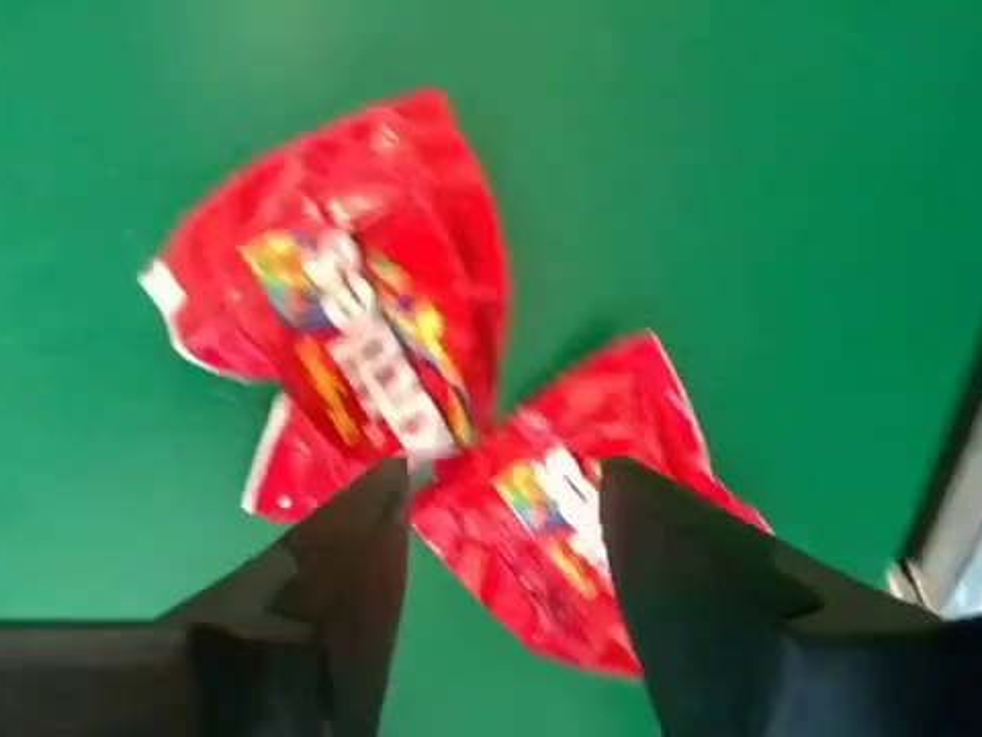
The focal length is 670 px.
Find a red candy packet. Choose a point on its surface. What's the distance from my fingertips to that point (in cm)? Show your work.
Where the fingertips would meet: at (513, 490), depth ≈ 11.0 cm
Red candy packet: at (322, 279), depth ≈ 11.8 cm
Ahead = object depth − fingertip depth = 11.8 − 11.0 = 0.8 cm
Right of the fingertips ≈ -3.3 cm
Down from the fingertips ≈ -3.6 cm
Straight-line distance = √(ahead² + right² + down²) = √(0.8² + (-3.3)² + (-3.6)²) = 4.9 cm
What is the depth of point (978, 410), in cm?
20.7
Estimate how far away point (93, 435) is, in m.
0.134
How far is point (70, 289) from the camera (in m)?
0.126
